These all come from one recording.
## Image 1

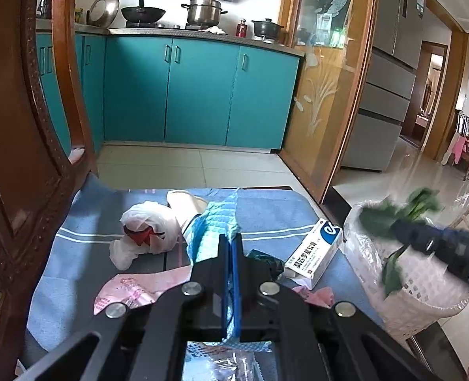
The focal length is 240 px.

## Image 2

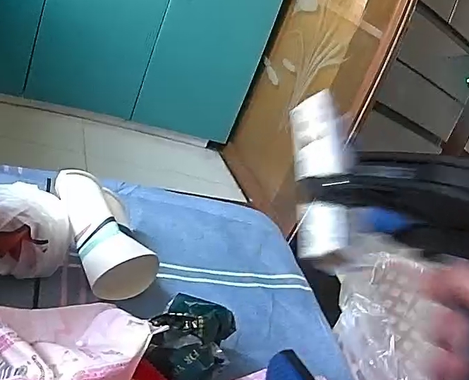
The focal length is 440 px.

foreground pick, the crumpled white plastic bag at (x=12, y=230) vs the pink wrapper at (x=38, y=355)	the pink wrapper
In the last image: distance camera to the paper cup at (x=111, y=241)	28.7 cm
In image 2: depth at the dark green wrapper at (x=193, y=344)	23.4 cm
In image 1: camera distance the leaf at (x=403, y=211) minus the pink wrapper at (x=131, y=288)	-3.3 cm
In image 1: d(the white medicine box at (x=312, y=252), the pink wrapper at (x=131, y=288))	23.9 cm
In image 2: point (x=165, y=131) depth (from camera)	172.7 cm
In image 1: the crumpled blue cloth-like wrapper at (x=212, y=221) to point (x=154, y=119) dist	150.7 cm
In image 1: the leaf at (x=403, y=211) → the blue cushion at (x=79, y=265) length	35.9 cm
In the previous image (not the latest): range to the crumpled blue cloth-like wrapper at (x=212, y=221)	12.8 cm
